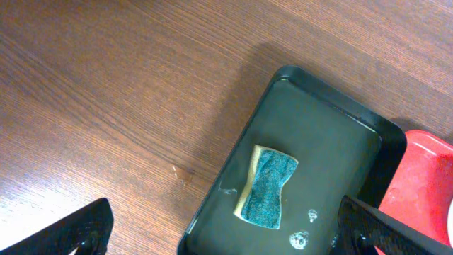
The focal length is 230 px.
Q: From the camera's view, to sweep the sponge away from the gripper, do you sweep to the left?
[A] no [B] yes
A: A
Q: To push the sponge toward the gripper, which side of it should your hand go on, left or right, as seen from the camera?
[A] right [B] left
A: A
